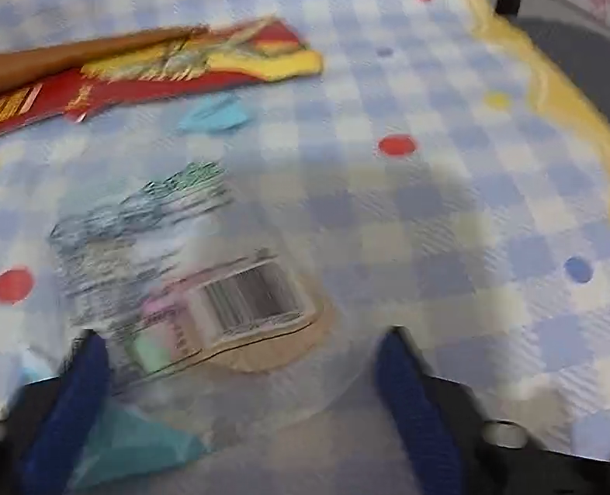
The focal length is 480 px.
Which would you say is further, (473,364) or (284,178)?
(284,178)

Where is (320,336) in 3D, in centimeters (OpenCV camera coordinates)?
(0.5, 2.4, 12.8)

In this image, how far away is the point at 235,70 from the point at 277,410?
0.16m

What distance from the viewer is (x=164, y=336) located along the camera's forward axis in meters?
0.13

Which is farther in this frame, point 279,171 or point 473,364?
point 279,171

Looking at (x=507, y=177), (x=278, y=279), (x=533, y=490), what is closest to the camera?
(x=533, y=490)

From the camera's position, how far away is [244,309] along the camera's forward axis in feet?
0.44

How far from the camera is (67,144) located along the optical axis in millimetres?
186

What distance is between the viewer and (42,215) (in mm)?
157

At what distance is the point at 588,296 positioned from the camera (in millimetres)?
127

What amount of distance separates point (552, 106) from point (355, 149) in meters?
0.10

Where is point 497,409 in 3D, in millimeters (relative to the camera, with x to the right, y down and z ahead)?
(50, 41, 110)

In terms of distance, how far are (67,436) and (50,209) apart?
0.11 metres

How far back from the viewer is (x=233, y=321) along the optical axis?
13.1 cm

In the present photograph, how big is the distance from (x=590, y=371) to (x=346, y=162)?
0.11 m

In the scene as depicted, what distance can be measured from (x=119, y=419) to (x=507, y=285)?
11.2cm

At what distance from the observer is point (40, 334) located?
12.5cm

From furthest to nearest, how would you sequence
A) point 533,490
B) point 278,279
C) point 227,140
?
point 227,140 → point 278,279 → point 533,490

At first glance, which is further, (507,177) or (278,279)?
(507,177)

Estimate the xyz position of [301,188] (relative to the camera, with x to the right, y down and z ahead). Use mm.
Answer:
(-1, -20, 165)

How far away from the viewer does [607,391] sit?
10.7 centimetres

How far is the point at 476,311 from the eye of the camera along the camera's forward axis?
0.13 metres

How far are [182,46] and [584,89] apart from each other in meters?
0.21
